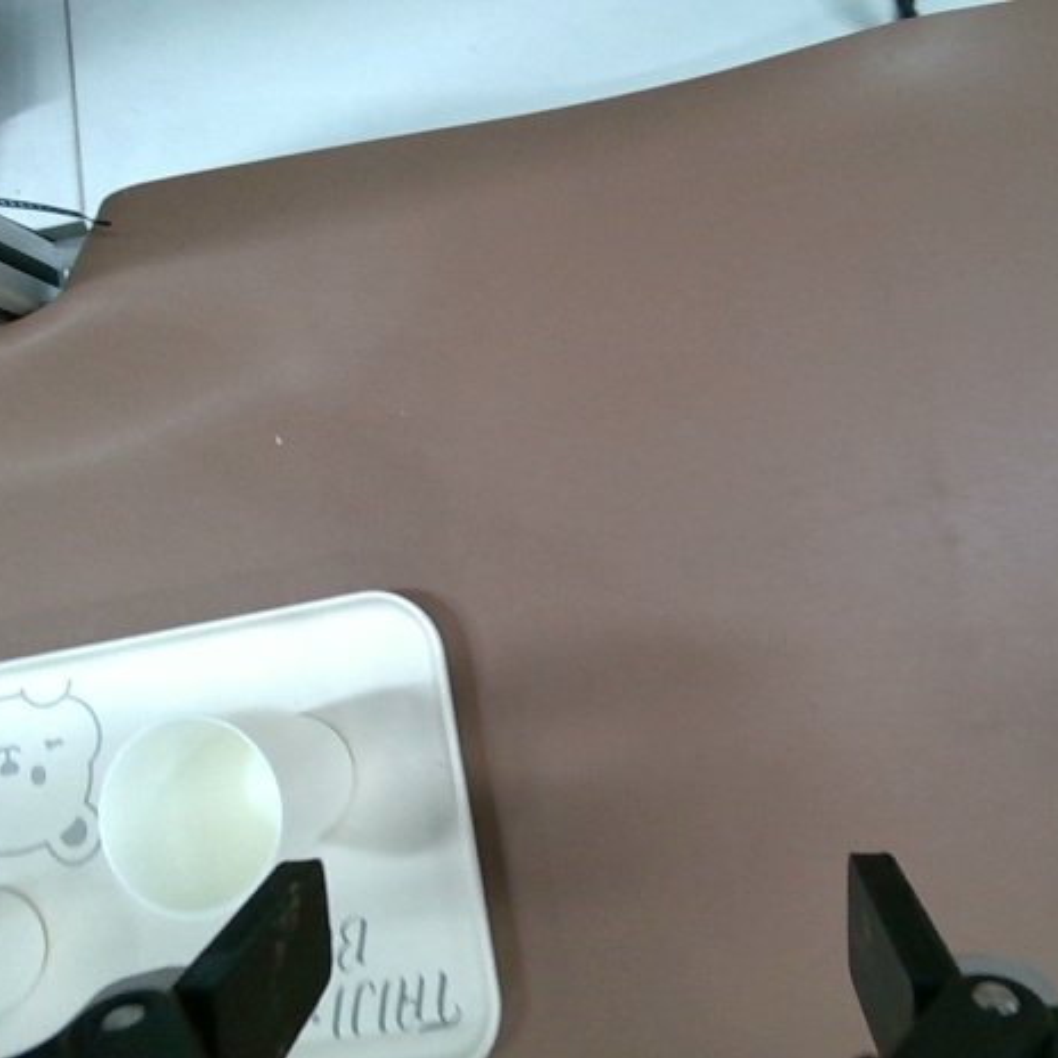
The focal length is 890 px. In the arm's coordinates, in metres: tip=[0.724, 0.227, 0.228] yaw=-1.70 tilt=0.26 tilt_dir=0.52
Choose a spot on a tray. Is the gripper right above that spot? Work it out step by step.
Tray: at (404, 915)
Spot straight below the gripper: (699, 729)
Error right in the image ≈ -0.136 m
Error up in the image ≈ -0.084 m
Image right, in the arm's axes = (cos(yaw), sin(yaw)) = (cos(-1.70), sin(-1.70)) = (-0.129, -0.992)
Image up, in the arm's axes = (-sin(yaw), cos(yaw)) = (0.992, -0.129)
Move = error right × image right + error up × image up = -0.136 × (-0.129, -0.992) + (-0.084) × (0.992, -0.129) = (-0.066, 0.146) m
Target = tip + move = (0.724, 0.227) + (-0.066, 0.146) = (0.658, 0.373) m
Distance to move = √((-0.066)² + 0.146²) = 0.160 m
Lined up (within 0.02 m)? 0.160 ≥ 0.02, so no
